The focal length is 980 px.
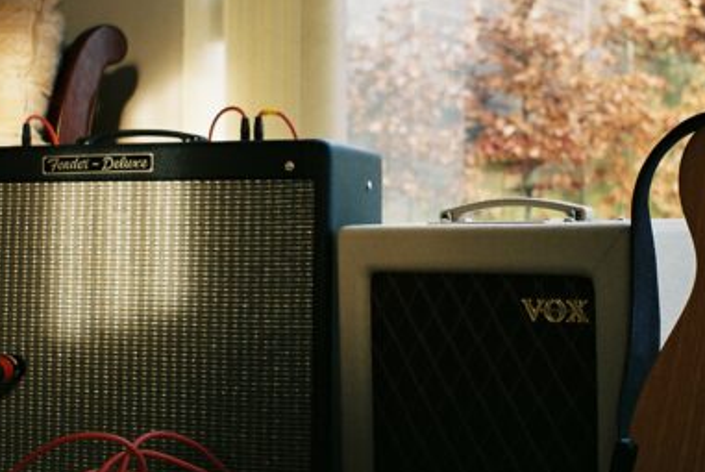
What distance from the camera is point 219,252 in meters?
1.06

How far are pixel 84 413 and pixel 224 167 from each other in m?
0.32

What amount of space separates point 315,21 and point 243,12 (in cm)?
15

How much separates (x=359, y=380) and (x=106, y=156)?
0.38 metres

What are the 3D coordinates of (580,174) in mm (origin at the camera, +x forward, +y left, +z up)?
(2052, -482, 129)

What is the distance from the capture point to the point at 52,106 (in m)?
1.78

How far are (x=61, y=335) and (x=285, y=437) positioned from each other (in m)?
0.29

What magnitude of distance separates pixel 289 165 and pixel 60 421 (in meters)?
0.39

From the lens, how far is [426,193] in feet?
6.73

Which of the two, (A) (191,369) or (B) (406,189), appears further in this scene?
(B) (406,189)

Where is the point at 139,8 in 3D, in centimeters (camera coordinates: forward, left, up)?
(195, 42, 45)

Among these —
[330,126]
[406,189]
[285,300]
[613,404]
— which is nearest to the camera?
[613,404]

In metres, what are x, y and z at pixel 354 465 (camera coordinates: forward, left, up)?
(1.04, 0.00, -0.24)

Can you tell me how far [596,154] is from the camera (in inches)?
80.0

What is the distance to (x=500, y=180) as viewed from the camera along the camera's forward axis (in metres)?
2.13

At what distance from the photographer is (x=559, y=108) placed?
2087 mm

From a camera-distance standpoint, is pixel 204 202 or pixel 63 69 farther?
pixel 63 69

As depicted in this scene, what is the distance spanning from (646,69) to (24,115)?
3.98ft

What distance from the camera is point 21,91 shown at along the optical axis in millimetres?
1737

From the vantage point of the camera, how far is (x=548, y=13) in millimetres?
2111

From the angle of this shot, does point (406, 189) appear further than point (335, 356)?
Yes

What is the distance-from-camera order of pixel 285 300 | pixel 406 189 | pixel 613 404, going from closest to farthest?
pixel 613 404 → pixel 285 300 → pixel 406 189

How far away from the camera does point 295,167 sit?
3.39 ft
